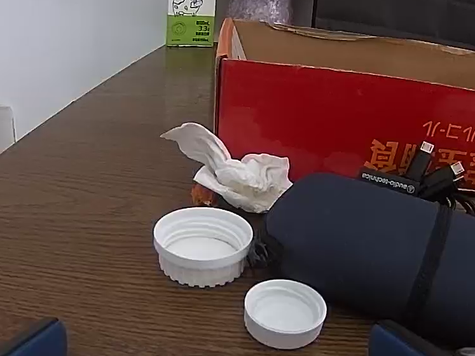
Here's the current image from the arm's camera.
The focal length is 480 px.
The width across the small white cap near (x=284, y=314) works out to 2.9cm.
As the crow flies, the tissue near (x=252, y=185) to the red cardboard box near (x=330, y=102) is 6.7cm.
Seen from the camera, the tissue near (x=252, y=185) lies at a depth of 22.7cm.
